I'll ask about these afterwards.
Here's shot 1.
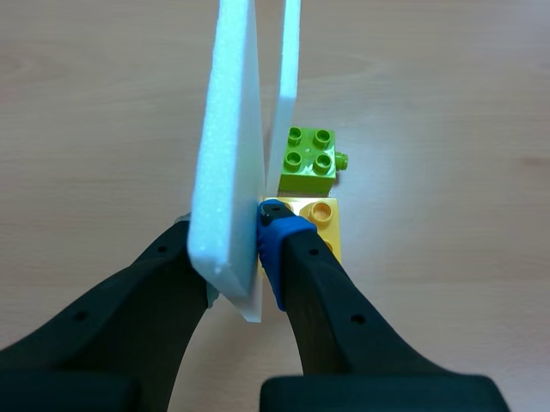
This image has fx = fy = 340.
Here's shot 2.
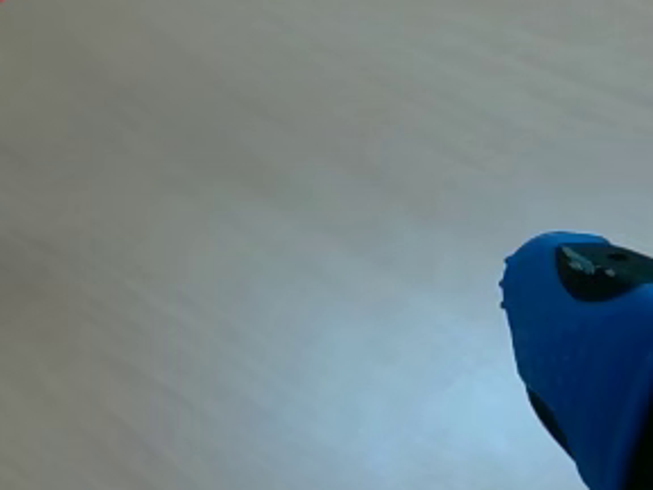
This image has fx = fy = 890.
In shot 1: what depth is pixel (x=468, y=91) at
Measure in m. 0.245
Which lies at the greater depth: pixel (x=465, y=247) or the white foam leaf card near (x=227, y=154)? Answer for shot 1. pixel (x=465, y=247)
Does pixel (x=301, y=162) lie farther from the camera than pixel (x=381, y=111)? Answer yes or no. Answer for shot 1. No
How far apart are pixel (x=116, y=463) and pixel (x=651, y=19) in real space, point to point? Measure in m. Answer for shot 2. 0.299
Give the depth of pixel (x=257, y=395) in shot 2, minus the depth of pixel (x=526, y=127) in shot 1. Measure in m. 0.061
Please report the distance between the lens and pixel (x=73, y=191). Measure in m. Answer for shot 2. 0.316
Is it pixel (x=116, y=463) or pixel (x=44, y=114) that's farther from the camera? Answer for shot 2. pixel (x=44, y=114)
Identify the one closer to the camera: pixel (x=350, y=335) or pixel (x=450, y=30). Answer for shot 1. pixel (x=350, y=335)
